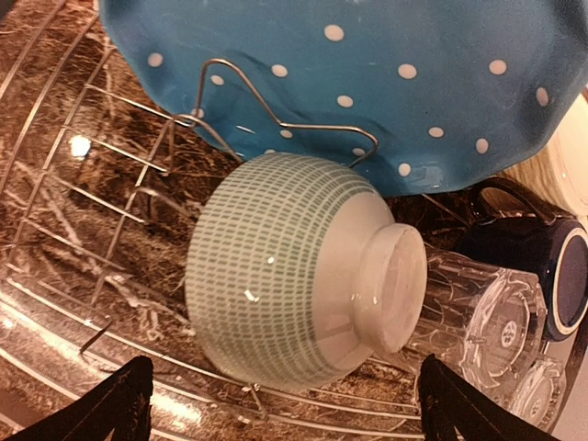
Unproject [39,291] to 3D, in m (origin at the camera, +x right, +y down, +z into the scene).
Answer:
(-0.168, 0.048, 0.166)

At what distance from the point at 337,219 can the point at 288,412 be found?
17.8 centimetres

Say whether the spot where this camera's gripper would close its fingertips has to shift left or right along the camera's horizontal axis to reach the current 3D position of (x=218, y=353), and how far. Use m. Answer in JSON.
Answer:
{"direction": "left", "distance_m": 0.026}

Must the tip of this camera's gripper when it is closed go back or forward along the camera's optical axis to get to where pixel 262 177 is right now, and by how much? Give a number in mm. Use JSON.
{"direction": "forward", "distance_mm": 20}

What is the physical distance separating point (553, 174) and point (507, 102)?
0.089 m

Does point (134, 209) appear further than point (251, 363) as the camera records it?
Yes

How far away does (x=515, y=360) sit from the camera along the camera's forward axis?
0.119 meters

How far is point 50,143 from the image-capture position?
170 millimetres

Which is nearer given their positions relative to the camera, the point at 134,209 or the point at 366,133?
the point at 366,133

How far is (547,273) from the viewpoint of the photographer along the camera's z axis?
133 millimetres

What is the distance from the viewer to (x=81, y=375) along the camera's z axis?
0.171 metres

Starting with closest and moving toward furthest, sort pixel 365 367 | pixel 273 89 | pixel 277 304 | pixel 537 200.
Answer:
pixel 277 304 → pixel 273 89 → pixel 537 200 → pixel 365 367

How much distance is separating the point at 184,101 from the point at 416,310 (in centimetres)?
15.7

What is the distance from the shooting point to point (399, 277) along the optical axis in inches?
4.10

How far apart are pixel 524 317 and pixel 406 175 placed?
0.098 metres

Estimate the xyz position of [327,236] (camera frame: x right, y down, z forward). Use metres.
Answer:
(0.014, 0.005, 0.100)

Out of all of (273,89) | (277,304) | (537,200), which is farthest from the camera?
(537,200)

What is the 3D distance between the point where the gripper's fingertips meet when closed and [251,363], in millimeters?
18

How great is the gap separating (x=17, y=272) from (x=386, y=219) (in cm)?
23.2

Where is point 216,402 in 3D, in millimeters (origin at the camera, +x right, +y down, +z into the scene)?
(-49, 128, 194)

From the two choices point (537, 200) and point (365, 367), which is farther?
point (365, 367)

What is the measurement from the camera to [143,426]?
81 mm

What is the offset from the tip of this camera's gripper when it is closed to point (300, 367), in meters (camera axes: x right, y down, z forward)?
(0.005, 0.001, 0.012)

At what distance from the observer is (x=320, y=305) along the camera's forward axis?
9.8 cm

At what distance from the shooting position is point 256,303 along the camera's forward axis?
0.321ft

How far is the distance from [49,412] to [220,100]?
25.4 cm

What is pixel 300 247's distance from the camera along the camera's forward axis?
99mm
